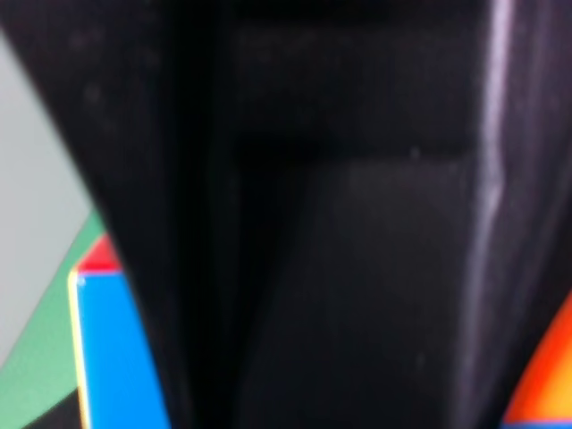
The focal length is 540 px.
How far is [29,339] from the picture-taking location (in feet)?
1.670

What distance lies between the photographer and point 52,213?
1.728 ft

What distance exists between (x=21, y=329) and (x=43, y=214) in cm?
11.0

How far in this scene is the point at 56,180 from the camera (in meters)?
0.526

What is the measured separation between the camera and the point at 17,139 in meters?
0.493

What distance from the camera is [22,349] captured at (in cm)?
50.6

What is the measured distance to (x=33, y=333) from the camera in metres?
0.511

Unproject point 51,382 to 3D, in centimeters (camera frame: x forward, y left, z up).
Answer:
(47.0, 20.0, -14.7)

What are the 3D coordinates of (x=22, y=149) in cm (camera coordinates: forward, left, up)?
(49.7, 23.8, 5.6)

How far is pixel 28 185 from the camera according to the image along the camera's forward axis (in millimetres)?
505

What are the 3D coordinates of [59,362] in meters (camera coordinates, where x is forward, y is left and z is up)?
(0.478, 0.197, -0.131)

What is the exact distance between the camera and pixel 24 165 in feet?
1.643

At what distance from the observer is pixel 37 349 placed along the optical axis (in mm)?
498
